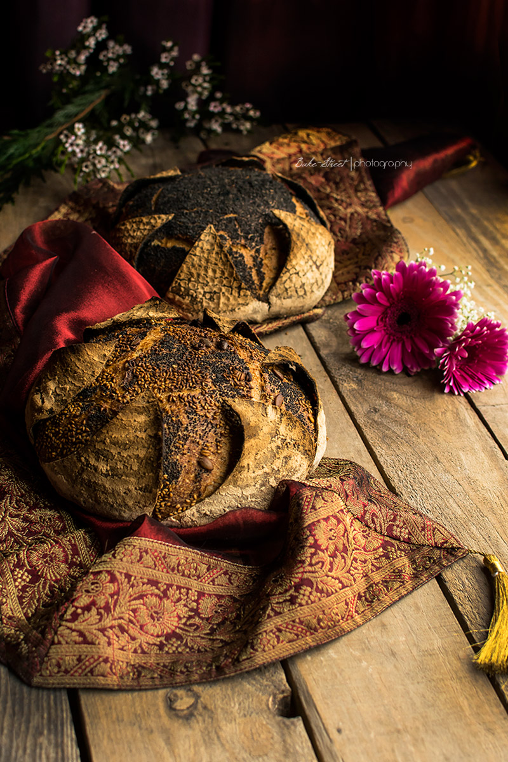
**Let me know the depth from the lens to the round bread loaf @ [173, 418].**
76.0 centimetres.

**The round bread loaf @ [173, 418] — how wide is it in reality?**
About 22.0 centimetres across.

